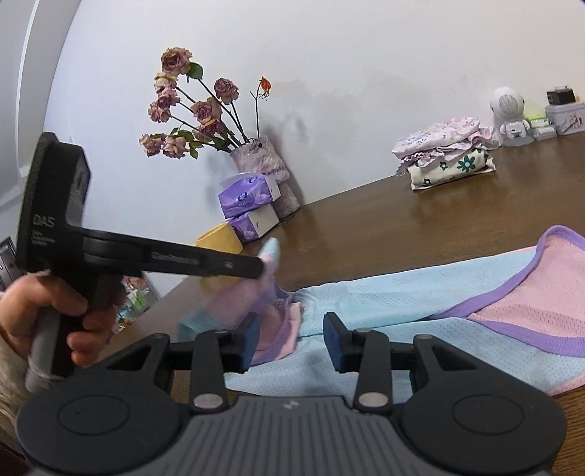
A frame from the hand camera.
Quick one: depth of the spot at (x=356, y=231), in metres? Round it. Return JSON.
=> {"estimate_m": 0.44}
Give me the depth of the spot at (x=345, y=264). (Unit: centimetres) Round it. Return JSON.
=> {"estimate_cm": 35}
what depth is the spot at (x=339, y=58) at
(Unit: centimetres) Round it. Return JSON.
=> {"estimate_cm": 63}
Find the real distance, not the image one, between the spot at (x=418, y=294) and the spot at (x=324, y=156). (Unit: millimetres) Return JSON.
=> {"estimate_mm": 640}
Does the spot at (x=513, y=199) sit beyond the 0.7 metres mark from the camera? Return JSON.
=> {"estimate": false}
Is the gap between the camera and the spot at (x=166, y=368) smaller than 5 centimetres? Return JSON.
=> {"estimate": false}
